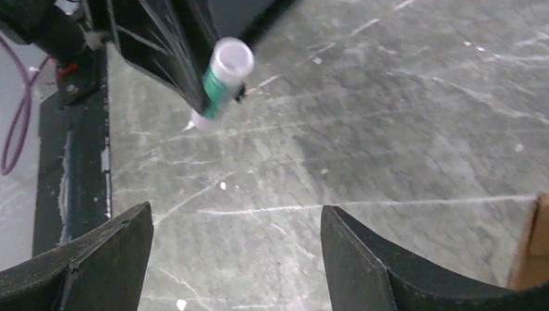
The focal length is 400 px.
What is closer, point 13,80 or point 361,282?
point 361,282

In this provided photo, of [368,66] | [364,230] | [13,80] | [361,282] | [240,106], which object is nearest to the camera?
[361,282]

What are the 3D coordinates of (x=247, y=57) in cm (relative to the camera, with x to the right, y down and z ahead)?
(-1.4, -4.9, 20.4)

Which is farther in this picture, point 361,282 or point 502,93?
point 502,93

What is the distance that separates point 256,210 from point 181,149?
11.7 cm

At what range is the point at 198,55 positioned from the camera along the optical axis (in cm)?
23.1

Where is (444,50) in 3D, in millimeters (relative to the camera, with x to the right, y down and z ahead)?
(131, -81, 320)

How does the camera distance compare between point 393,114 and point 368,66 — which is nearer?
point 393,114

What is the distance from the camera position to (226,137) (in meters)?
0.382

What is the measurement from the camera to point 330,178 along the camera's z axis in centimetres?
31.6

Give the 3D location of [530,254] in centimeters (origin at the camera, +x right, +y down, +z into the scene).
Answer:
(14.6, 5.7, 23.6)

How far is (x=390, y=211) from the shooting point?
11.19 inches

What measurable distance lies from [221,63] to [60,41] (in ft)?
1.403

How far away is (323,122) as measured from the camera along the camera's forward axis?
34.0 cm

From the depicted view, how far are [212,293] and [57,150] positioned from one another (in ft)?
1.030

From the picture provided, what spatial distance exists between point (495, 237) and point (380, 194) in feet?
0.249

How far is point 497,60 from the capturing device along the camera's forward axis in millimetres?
297

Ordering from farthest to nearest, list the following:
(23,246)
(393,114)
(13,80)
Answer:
1. (13,80)
2. (23,246)
3. (393,114)

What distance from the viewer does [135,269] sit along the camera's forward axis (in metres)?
0.124

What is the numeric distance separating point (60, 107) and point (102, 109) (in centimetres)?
8.6

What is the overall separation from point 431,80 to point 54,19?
1.533 feet

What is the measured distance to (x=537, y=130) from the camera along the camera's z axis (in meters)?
0.266

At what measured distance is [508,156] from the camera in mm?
267
